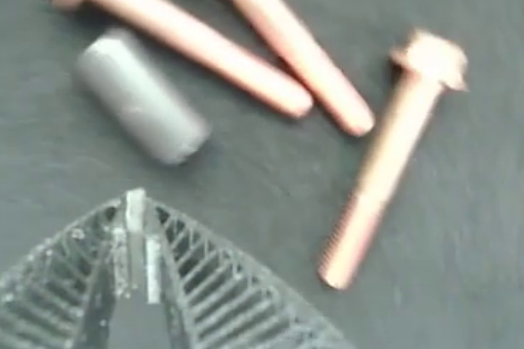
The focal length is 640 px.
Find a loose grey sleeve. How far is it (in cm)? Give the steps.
Location: (139, 96)
Endpoints: (92, 42), (192, 155)
Apparent size = sqrt((192 - 92)^2 + (155 - 42)^2) = 151 px
Real size ≈ 3.9 cm
Distance = focal length * real size / apparent size = 640 * 3.9 / 151 = 16.5 cm
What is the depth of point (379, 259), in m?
0.184
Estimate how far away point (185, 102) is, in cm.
16.6
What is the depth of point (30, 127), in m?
0.166
